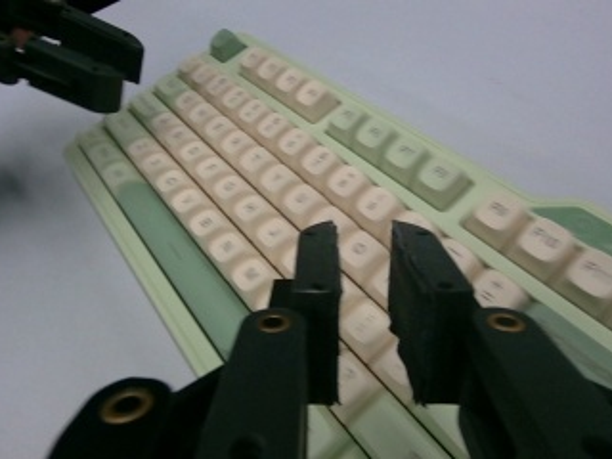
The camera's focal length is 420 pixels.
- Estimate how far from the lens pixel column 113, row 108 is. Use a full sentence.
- Pixel column 113, row 108 lies at roughly 209mm from the camera.
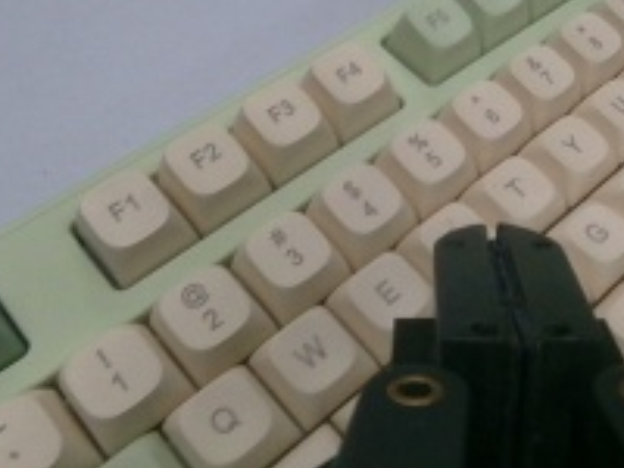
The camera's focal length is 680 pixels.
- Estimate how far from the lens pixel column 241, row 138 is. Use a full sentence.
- Pixel column 241, row 138 lies at roughly 151mm from the camera.
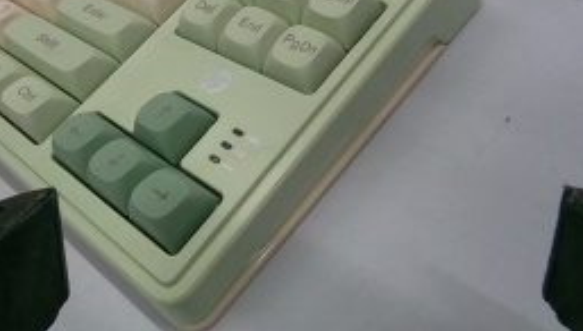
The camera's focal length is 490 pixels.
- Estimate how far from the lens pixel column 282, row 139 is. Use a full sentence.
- Pixel column 282, row 139 lies at roughly 131mm from the camera.
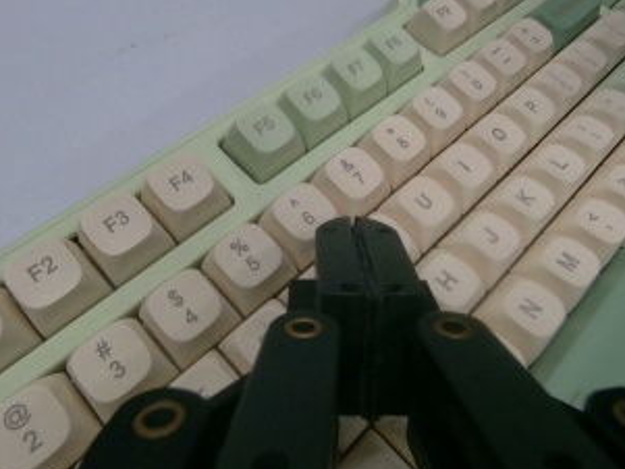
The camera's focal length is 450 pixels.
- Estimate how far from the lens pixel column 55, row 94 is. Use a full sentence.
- Pixel column 55, row 94 lies at roughly 183mm from the camera.
